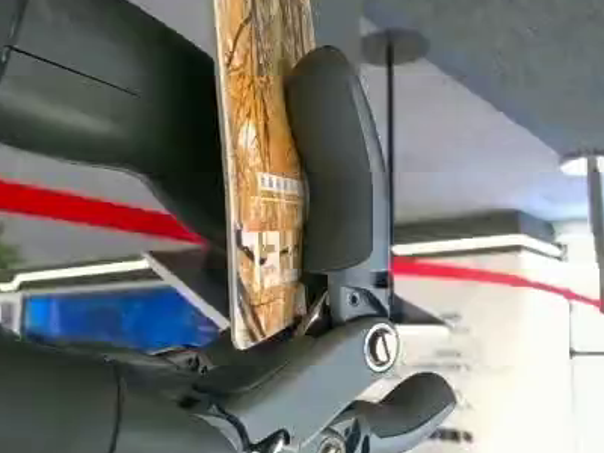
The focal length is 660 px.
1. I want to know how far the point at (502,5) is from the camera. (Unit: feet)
6.7 feet
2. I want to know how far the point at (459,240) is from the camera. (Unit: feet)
16.7 feet
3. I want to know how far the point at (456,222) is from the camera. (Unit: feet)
16.7 feet
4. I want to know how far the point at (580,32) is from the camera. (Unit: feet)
7.2 feet
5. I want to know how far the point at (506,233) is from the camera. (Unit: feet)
16.1 feet
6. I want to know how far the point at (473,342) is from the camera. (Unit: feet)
15.5 feet
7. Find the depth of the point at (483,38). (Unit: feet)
7.4 feet
